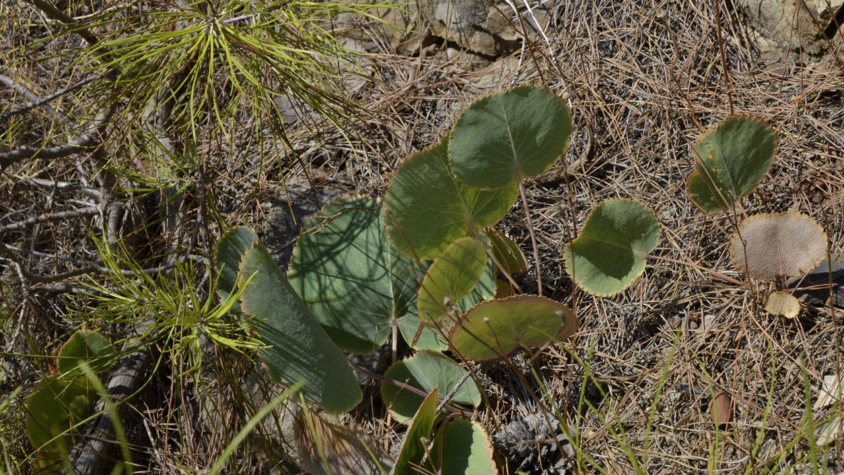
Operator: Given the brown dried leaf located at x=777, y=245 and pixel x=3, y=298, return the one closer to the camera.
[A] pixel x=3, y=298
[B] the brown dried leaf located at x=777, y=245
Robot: B
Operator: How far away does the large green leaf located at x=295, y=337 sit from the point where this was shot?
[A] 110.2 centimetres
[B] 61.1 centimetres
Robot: B
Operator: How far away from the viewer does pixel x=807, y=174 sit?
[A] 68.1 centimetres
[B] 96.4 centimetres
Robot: A
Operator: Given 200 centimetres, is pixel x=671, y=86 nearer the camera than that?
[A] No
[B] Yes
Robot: B
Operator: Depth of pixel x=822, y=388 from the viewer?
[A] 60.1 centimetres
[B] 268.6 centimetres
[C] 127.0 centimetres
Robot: A
